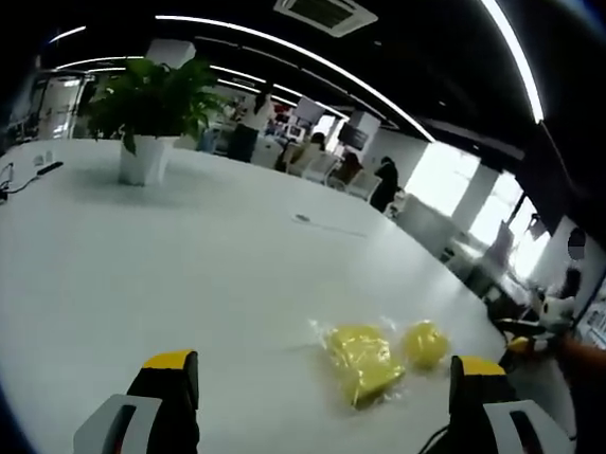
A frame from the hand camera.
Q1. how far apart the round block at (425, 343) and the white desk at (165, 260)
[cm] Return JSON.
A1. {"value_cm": 39.7}

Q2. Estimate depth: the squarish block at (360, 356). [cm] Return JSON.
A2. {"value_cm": 20.5}

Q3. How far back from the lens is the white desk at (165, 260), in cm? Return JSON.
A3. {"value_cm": 27.8}

